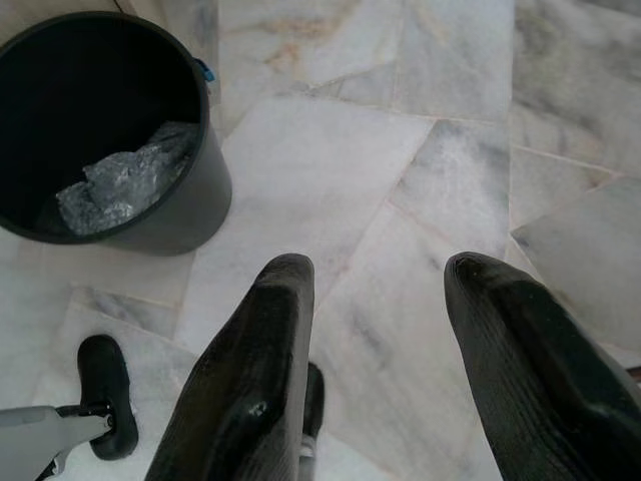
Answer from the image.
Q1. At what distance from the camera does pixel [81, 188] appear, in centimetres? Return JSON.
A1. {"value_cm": 60.9}

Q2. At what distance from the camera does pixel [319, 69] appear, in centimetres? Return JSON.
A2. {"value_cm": 76.8}

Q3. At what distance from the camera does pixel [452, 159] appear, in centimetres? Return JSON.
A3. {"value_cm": 74.6}

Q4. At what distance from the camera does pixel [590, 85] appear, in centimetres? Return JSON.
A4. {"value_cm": 78.7}

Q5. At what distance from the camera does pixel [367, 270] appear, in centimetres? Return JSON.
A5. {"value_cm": 70.2}

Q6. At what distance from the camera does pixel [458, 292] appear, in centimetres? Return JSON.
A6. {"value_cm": 9.1}

